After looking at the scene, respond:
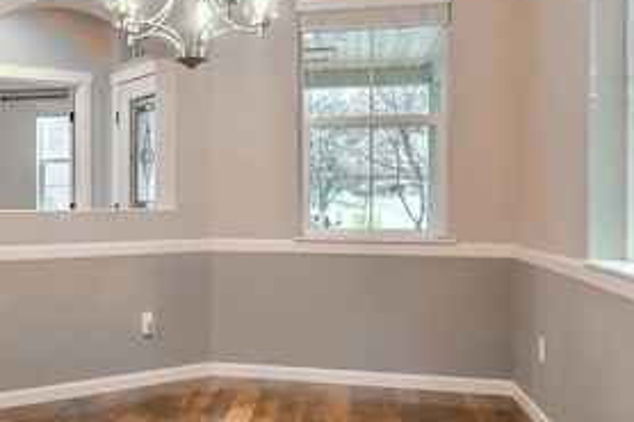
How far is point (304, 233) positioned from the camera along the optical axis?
4.50 meters

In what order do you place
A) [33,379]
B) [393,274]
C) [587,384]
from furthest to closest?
1. [393,274]
2. [33,379]
3. [587,384]

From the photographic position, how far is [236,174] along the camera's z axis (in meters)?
4.49

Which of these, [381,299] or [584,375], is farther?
[381,299]

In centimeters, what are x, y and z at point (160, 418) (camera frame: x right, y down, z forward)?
(-80, 105, 363)

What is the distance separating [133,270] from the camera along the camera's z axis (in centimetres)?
415

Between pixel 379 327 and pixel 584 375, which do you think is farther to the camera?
pixel 379 327

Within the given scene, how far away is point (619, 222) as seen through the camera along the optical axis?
3.09m

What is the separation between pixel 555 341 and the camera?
359 cm

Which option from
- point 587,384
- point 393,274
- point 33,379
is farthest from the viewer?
point 393,274

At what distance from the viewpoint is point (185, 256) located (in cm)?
439

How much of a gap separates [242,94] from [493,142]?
146cm

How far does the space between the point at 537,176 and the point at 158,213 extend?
203 centimetres

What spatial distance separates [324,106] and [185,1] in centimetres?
104

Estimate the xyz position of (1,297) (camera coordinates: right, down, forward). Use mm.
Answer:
(-1658, 461, 3614)

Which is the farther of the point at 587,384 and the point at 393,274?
the point at 393,274

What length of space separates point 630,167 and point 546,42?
3.16ft

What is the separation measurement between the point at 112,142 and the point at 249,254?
1874 millimetres

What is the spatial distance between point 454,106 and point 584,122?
51.3 inches

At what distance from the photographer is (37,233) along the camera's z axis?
376 centimetres

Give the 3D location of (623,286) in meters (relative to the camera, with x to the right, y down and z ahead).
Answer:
(1.00, 0.25, 2.76)

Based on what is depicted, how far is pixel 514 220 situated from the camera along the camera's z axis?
4.42 meters

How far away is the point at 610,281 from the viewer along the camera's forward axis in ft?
9.48
